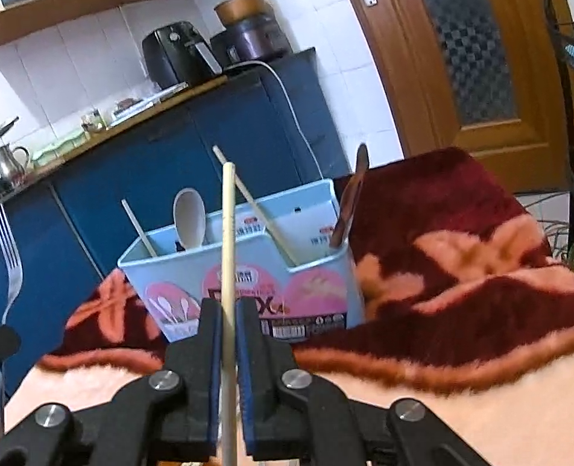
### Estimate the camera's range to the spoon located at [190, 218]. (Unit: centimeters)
approx. 31.7 cm

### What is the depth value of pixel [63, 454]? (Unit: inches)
approx. 2.1 in

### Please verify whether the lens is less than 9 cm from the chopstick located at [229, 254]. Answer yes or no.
no

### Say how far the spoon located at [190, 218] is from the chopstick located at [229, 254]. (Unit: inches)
approx. 7.5 in

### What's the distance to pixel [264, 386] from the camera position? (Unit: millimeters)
approx. 79 mm

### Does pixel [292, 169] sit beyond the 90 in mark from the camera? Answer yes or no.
no

